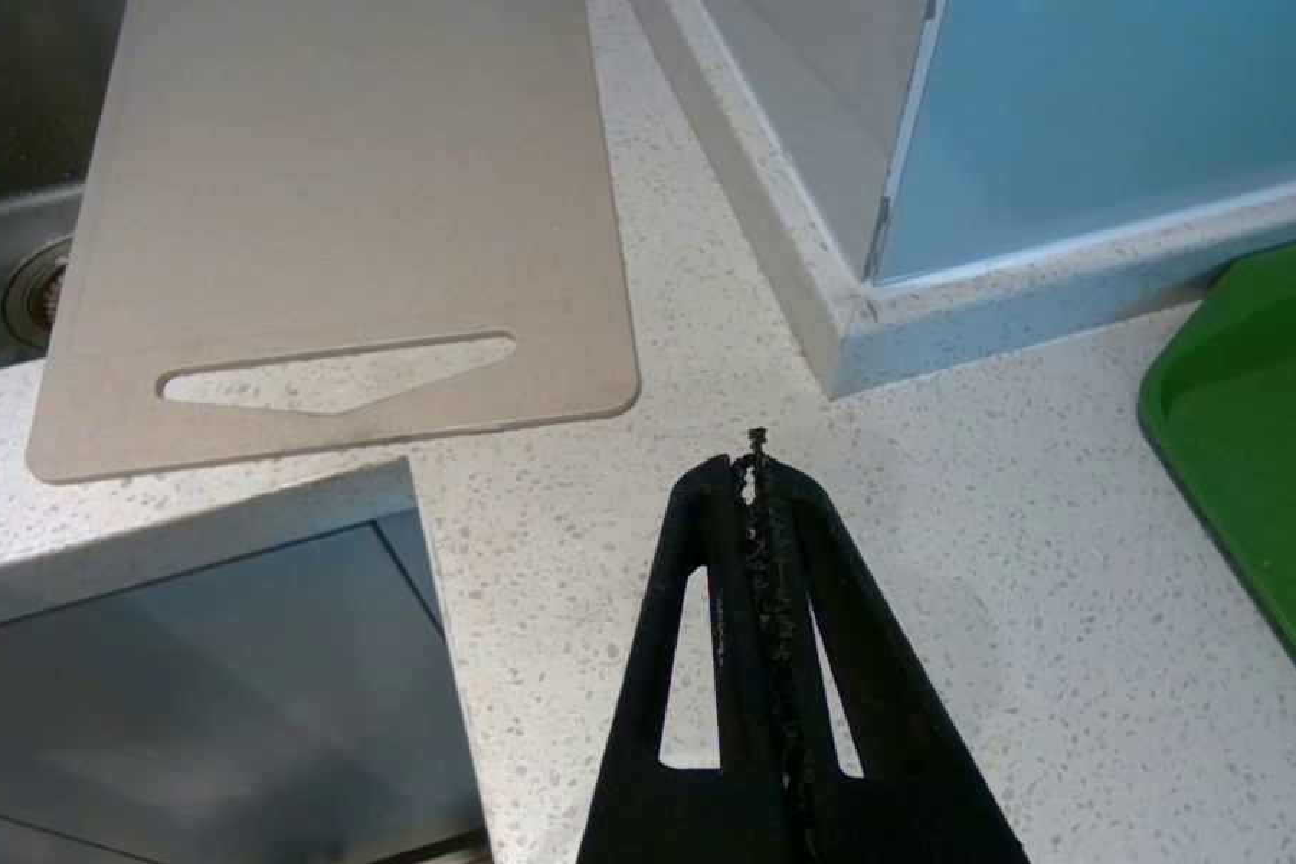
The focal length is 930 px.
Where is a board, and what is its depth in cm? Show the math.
Position in the image: (339, 215)
Edge pixels: (74, 245), (610, 179)
Size in pixels = √((610 - 74)² + (245 - 179)²) = 540 px
Physical size ≈ 23.7 cm
Distance from the camera = focal length · physical size / size in pixels = 930 · 23.7 / 540 = 40.8 cm
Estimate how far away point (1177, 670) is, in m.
0.30
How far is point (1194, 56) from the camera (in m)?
0.29
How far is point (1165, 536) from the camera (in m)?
0.33
